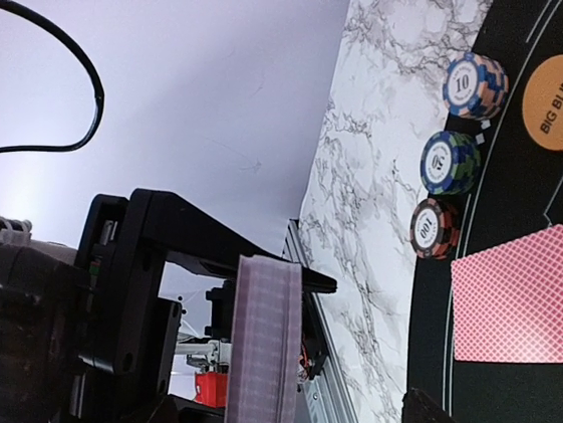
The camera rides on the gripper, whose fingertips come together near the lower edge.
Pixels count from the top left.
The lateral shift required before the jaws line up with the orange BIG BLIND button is 12.9 centimetres to the right.
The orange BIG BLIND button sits 11.8 centimetres from the camera.
